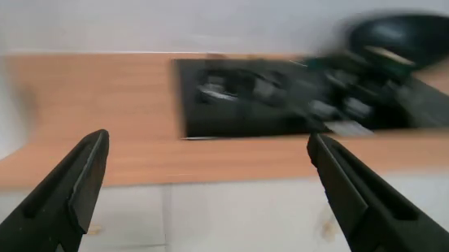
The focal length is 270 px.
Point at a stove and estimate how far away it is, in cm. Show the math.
Position in the image: (246, 97)
Opposite edges: (180, 99), (442, 93)
Span in pixels = sqrt((442 - 180)^2 + (99 - 93)^2) = 262 px
True span: about 60.0 cm
Distance from the camera = focal length * true span / span in pixels = 270 * 60.0 / 262 = 61.8 cm
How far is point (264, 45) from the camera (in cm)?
89.9
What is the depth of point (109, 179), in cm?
41.6
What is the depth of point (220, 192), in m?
0.460
